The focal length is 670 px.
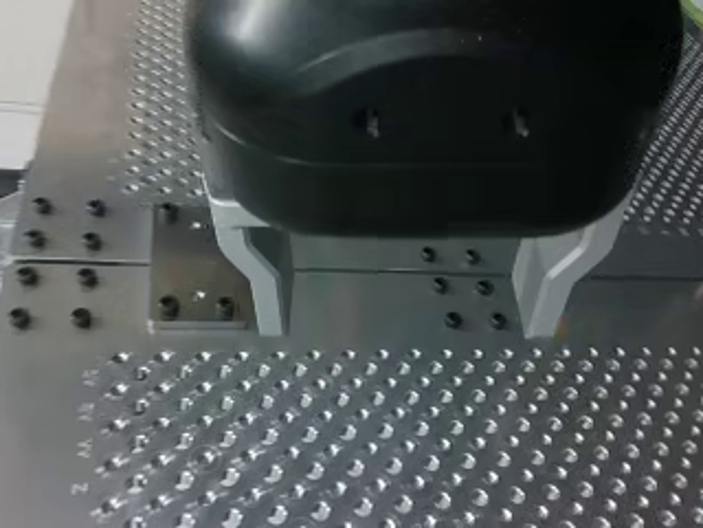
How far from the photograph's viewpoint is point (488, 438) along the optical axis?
35.2 cm

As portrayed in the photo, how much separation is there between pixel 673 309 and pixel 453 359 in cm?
18.7

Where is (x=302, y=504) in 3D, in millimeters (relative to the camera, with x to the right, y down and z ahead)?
(-23, 110, 302)

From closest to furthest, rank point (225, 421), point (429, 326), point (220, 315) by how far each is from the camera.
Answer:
point (225, 421) < point (220, 315) < point (429, 326)

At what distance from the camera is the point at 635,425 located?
1.247 feet

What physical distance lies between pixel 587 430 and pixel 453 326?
0.313 ft

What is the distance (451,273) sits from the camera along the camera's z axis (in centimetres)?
44.4

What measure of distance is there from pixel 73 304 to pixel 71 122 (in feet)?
0.574

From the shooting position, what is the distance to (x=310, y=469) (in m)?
0.319

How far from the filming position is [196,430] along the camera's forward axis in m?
0.318

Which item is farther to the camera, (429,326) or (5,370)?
(429,326)

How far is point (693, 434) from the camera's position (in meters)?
0.386

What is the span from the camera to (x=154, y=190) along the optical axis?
0.441 metres

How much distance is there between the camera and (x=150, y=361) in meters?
0.342

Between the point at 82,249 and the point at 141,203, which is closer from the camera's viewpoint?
the point at 82,249

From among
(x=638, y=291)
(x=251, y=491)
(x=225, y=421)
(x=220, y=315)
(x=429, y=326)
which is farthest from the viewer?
(x=638, y=291)

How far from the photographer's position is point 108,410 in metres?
0.317

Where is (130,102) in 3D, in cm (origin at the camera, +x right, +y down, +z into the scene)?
(-16.6, -12.1, 50.9)

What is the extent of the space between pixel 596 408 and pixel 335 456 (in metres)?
0.163

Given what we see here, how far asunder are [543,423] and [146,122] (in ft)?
1.134

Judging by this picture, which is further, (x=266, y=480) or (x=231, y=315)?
(x=231, y=315)

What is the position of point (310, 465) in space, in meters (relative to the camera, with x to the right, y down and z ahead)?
(-0.020, 0.097, 0.319)

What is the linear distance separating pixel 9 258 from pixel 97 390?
0.104 m
